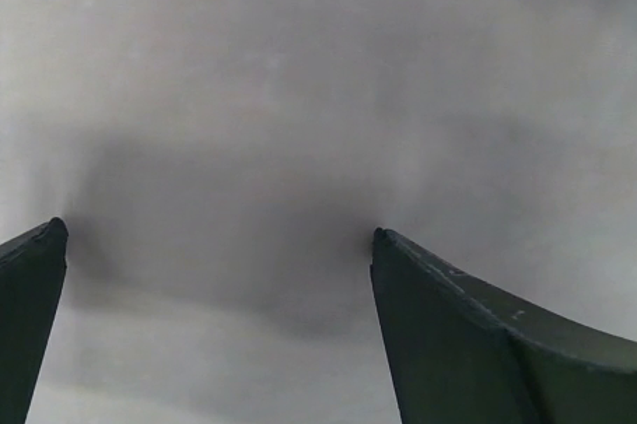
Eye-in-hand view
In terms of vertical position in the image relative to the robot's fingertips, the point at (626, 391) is further down.
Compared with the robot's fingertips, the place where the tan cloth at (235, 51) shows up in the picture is higher.
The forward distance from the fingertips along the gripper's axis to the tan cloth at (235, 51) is 3 cm.
